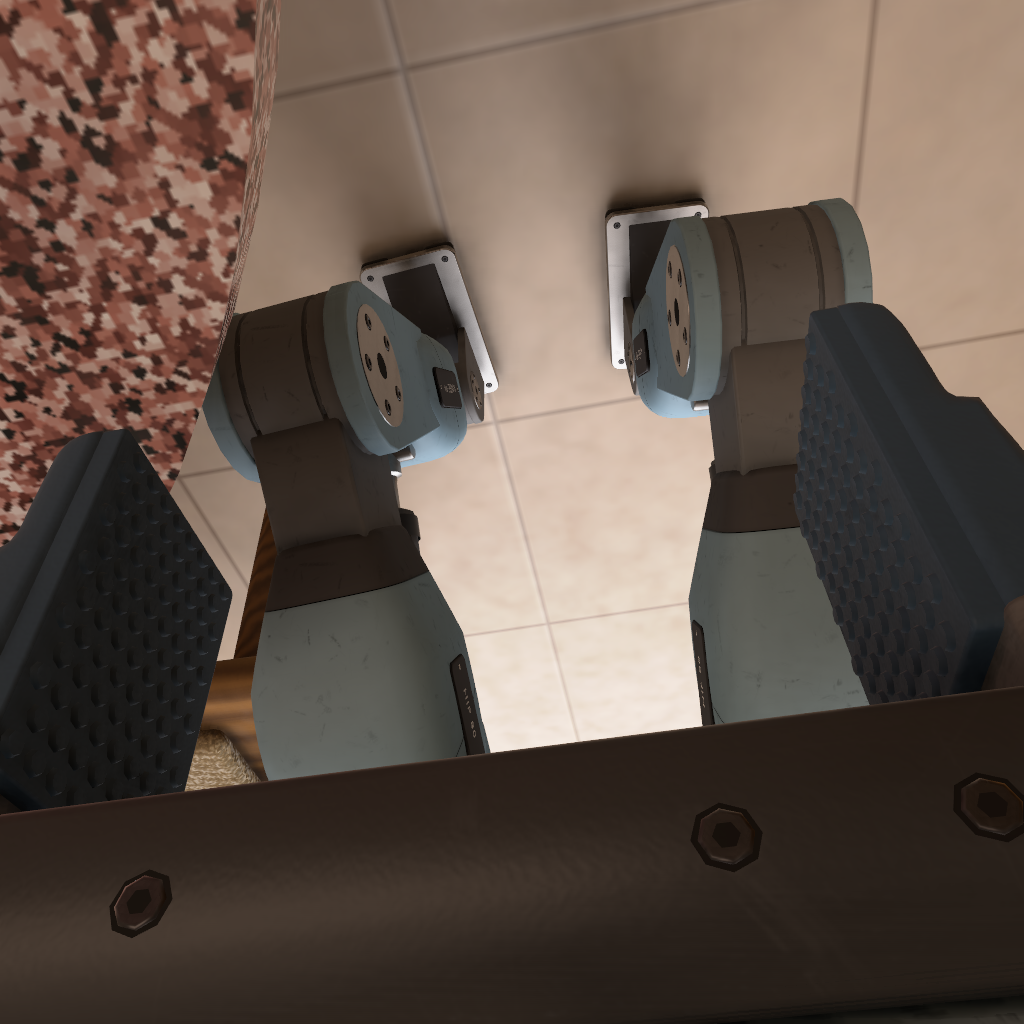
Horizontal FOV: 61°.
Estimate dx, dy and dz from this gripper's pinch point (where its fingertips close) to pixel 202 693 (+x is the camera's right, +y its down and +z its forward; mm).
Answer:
(-43, 34, 1)

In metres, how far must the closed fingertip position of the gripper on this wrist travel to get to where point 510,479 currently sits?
1.235

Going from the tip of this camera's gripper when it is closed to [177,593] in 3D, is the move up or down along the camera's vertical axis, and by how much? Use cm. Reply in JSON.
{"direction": "down", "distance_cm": 1.9}

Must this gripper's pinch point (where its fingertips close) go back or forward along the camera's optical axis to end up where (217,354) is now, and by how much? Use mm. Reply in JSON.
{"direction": "forward", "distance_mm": 185}

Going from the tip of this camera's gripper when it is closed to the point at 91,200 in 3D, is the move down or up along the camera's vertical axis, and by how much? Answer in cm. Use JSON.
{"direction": "up", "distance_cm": 8.9}

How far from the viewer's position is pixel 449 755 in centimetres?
58.5

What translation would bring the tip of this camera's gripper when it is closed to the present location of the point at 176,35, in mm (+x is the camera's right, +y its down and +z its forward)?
(-86, -122, 102)

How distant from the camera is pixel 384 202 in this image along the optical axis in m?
1.036

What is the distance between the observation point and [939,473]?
88 mm

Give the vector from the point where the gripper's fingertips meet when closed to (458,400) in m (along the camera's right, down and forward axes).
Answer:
(-0.050, -0.107, 0.747)

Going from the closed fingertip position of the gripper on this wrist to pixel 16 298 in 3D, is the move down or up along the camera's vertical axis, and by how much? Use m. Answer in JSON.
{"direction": "up", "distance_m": 0.064}

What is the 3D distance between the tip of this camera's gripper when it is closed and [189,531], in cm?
4.7

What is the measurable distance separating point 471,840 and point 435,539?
139.8 cm

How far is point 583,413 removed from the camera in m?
1.277

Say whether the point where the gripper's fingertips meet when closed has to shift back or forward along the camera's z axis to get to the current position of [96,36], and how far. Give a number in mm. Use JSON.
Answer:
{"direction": "forward", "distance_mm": 101}

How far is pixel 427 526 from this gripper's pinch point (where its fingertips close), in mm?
1309

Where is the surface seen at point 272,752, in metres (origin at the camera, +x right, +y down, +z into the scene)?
(-0.161, 0.161, 0.580)

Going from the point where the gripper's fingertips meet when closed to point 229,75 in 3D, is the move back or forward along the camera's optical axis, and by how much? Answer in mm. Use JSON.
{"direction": "forward", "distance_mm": 110}

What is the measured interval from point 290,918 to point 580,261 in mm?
1101

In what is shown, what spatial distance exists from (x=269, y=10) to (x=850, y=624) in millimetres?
241
